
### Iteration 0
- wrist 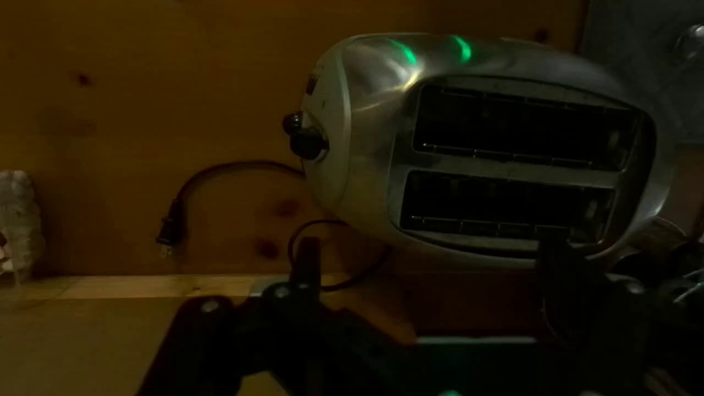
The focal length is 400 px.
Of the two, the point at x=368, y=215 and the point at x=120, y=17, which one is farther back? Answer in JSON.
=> {"value": "point at x=120, y=17"}

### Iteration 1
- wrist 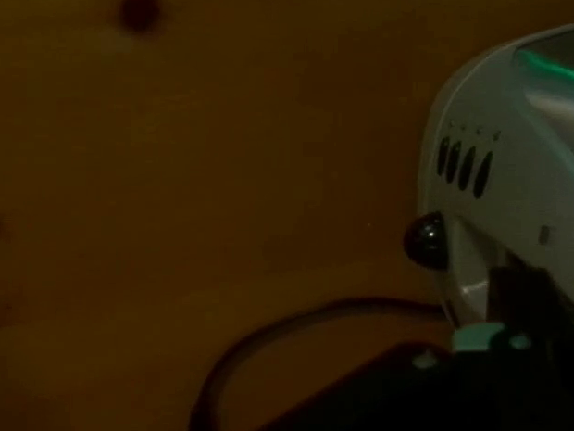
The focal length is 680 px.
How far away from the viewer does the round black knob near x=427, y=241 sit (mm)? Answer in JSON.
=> {"value_mm": 277}
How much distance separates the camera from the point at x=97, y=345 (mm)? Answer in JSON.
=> {"value_mm": 365}
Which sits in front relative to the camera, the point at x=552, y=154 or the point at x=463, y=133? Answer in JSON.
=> {"value": "point at x=552, y=154"}
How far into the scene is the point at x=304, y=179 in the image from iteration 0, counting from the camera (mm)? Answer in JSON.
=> {"value_mm": 429}

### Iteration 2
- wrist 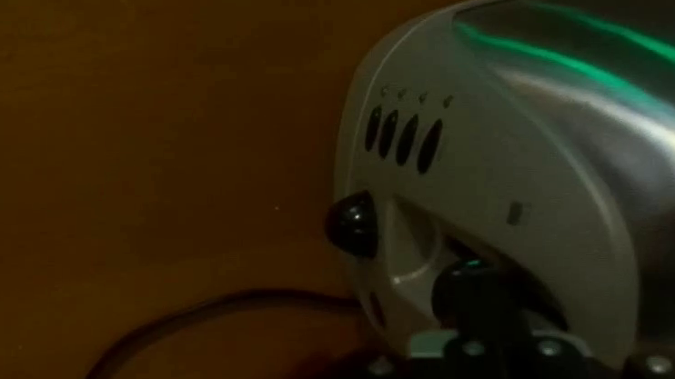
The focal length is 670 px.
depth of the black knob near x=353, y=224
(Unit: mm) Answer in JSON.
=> {"value_mm": 244}
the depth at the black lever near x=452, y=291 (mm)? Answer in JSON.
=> {"value_mm": 156}
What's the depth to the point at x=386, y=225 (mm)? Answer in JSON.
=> {"value_mm": 233}

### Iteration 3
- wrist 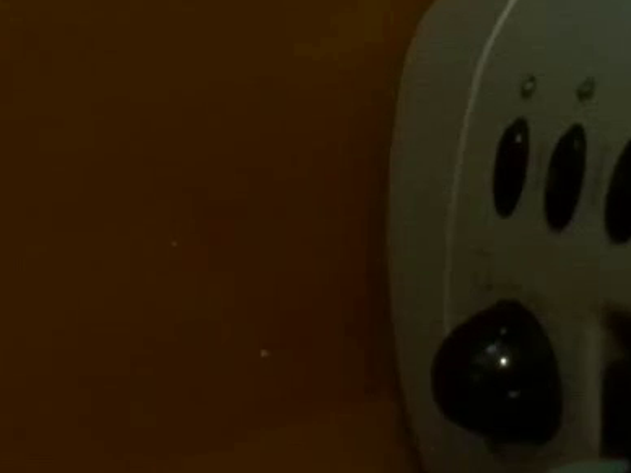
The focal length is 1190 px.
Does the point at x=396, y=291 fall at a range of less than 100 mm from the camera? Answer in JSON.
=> {"value": false}
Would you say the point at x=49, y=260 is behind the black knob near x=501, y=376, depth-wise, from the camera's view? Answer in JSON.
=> {"value": true}
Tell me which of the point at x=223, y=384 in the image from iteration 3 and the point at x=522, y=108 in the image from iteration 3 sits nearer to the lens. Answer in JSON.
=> {"value": "point at x=522, y=108 in the image from iteration 3"}
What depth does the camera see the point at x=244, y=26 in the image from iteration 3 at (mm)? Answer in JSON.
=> {"value_mm": 245}
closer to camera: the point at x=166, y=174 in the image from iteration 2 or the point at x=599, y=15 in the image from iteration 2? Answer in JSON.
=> {"value": "point at x=599, y=15 in the image from iteration 2"}
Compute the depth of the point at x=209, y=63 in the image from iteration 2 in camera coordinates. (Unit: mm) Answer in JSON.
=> {"value_mm": 287}
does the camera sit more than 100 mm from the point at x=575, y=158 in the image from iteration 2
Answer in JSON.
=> {"value": true}
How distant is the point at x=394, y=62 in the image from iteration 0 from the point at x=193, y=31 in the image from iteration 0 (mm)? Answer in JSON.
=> {"value_mm": 228}
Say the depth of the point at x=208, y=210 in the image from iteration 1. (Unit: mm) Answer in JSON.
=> {"value_mm": 346}
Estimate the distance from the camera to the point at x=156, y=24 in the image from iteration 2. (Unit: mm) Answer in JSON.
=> {"value_mm": 278}
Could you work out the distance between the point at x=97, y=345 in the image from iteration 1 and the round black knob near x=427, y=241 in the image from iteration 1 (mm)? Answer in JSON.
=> {"value_mm": 185}
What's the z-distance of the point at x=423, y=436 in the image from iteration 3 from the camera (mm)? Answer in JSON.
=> {"value_mm": 257}
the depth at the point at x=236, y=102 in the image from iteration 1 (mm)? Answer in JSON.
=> {"value_mm": 331}
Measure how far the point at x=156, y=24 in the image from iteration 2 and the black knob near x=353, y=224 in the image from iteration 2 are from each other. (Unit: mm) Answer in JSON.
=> {"value_mm": 117}
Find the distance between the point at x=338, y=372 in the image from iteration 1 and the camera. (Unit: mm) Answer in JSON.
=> {"value_mm": 373}
